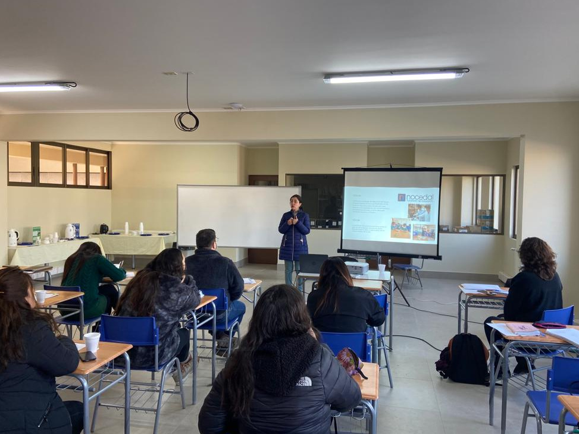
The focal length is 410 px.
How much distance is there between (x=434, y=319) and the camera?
17.1ft

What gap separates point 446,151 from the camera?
7.77m

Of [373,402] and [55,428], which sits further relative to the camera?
[373,402]

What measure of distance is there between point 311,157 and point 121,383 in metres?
6.11

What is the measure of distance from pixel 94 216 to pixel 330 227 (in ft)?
16.4

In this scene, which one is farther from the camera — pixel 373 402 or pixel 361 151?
pixel 361 151

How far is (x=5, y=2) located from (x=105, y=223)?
6982 mm

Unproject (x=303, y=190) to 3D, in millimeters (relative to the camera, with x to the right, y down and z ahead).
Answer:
(295, -568, 8849)

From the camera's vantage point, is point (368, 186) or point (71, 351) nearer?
point (71, 351)

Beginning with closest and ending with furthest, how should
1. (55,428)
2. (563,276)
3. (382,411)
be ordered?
(55,428) < (382,411) < (563,276)

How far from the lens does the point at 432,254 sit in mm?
5177

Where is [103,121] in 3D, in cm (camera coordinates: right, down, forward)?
(-277, -142, 618)

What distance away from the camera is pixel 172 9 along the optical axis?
2782 mm

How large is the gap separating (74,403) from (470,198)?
24.9 feet

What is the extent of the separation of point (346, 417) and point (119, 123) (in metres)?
5.20

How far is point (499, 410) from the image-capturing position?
9.56ft

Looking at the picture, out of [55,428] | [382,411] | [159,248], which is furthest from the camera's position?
[159,248]

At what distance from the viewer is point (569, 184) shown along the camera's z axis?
4.87 metres

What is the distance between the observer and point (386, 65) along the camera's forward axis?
12.7 ft

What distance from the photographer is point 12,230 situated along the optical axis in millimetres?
6535

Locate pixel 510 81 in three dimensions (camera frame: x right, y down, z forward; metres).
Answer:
(2.29, -1.41, 4.24)

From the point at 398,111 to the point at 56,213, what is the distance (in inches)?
250

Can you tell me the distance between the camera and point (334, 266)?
269cm
